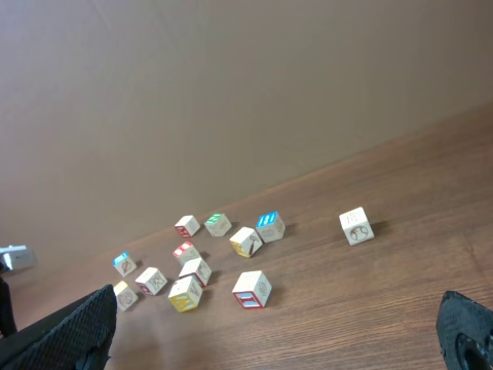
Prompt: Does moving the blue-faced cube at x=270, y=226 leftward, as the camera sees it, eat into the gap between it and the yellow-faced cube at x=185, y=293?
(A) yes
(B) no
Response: A

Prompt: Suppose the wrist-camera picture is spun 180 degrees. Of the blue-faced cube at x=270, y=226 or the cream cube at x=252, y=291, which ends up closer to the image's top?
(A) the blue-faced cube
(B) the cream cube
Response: B

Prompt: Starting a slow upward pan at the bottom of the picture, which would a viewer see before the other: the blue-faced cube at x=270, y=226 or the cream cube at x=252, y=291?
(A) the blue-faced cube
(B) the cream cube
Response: B

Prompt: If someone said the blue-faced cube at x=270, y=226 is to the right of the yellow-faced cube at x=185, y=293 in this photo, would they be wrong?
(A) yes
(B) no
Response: B

